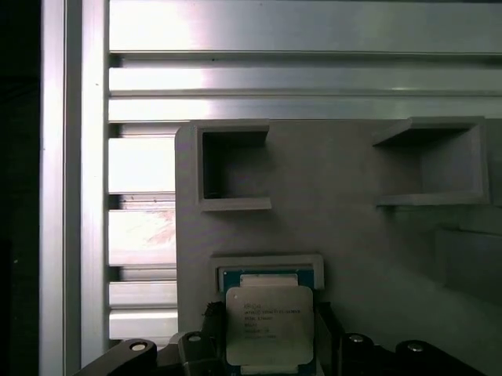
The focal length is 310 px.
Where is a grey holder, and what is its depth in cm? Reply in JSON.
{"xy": [443, 149], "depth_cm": 15.1}
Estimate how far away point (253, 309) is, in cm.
14.9
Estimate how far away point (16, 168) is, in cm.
97.0
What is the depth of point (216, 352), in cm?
10.7
